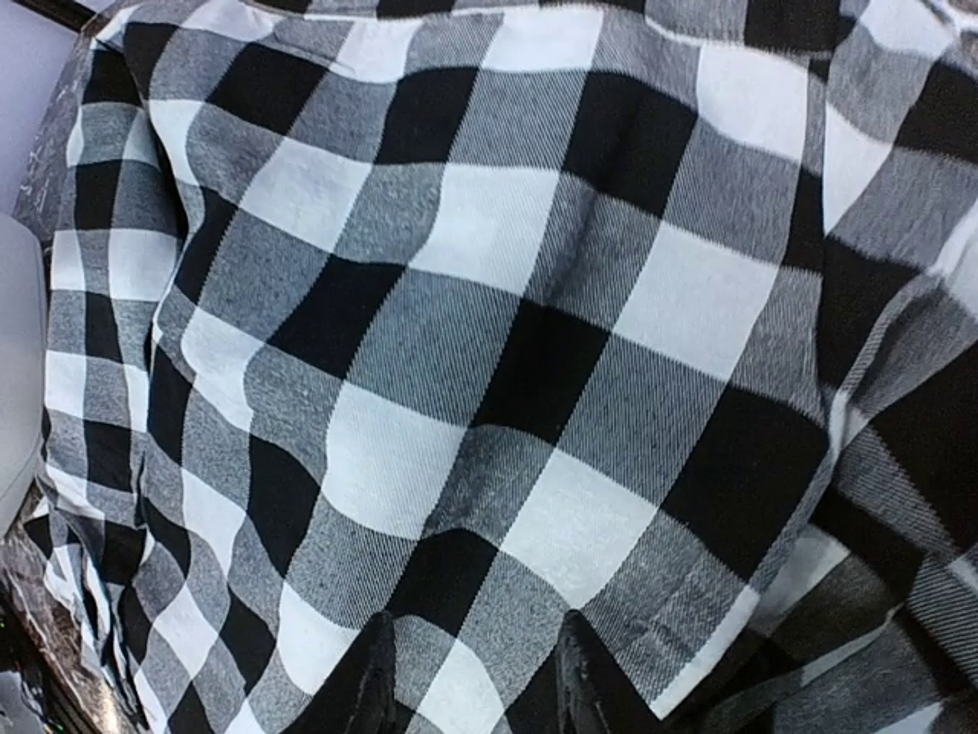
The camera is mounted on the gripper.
Fingers up or down in cam image for the cloth near [477, 320]	up
the cloth near [477, 320] offset from the fingertips along pointing direction	0.08 metres
